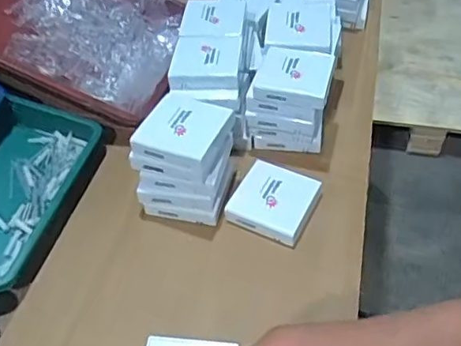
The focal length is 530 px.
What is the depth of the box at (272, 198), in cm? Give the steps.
Edge pixels: (237, 187), (309, 218)
Real span ≈ 9.1 cm
Apparent span = √((309 - 237)² + (218 - 187)²) = 78 px
Distance = focal length × real span / apparent span = 530 × 9.1 / 78 = 61.8 cm
